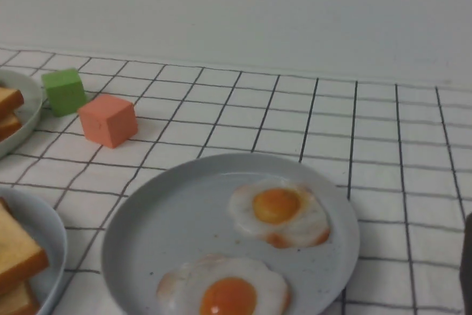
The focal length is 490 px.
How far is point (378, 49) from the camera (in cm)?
57.9
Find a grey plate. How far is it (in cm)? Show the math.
Pixel: (170, 227)
Edges: (105, 234), (359, 234)
Size in pixels = 359 − 105 = 254 px
True size ≈ 18.7 cm
Depth = focal length × true size / size in pixels = 490 × 18.7 / 254 = 36.1 cm
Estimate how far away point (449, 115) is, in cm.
53.4
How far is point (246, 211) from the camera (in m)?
0.40
